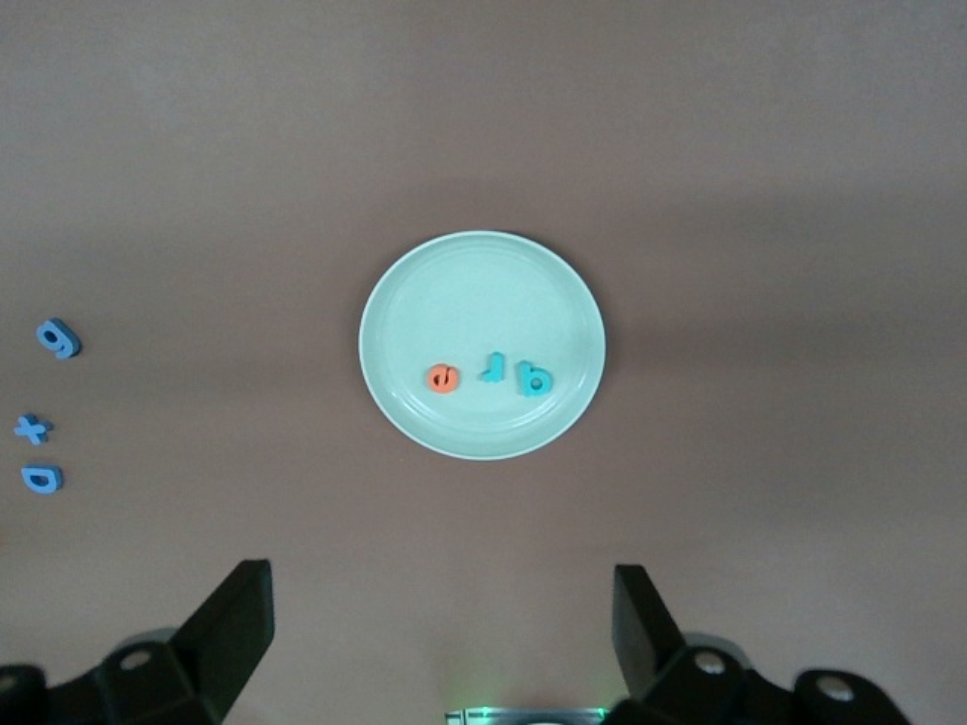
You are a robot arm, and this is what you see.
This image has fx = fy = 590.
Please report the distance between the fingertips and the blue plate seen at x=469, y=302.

33.3 cm

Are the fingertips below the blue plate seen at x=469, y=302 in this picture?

yes

